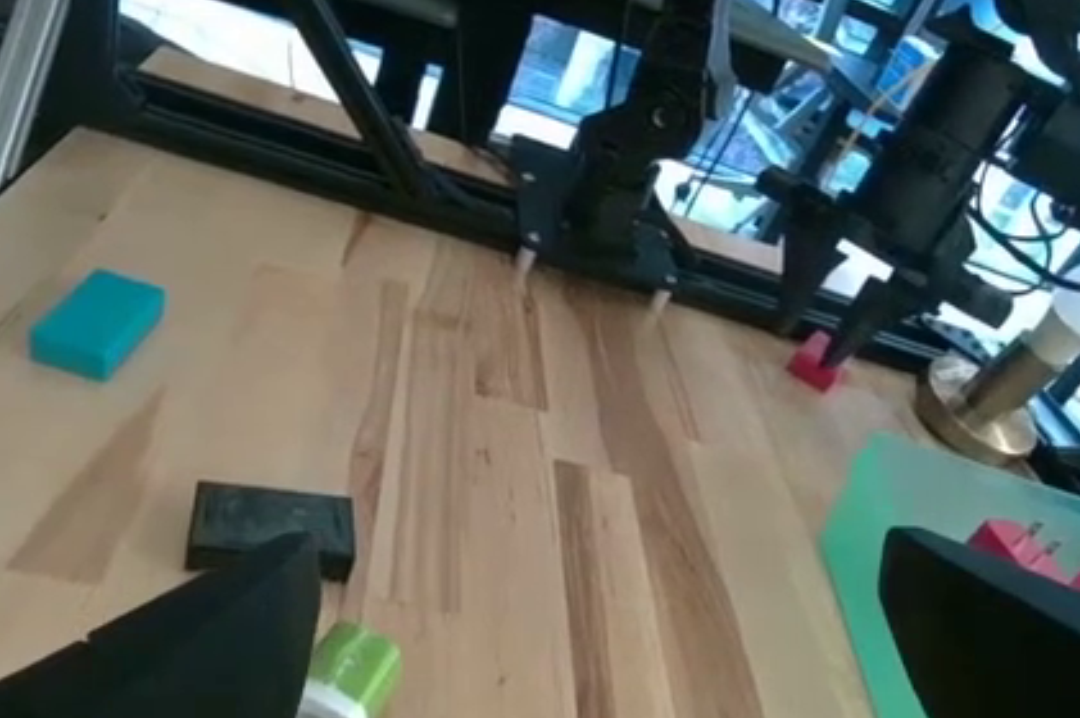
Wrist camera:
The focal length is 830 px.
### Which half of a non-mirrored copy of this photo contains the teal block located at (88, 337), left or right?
left

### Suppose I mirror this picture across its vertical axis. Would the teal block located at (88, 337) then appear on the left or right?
right

